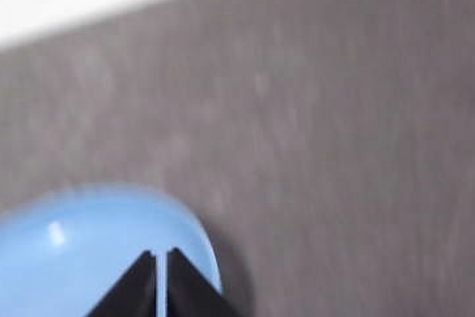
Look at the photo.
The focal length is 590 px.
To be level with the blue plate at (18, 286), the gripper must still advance 20.4 cm.
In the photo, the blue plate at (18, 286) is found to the left of the gripper.
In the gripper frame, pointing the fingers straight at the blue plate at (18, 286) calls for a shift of 8.7 cm to the left and 15.3 cm down.
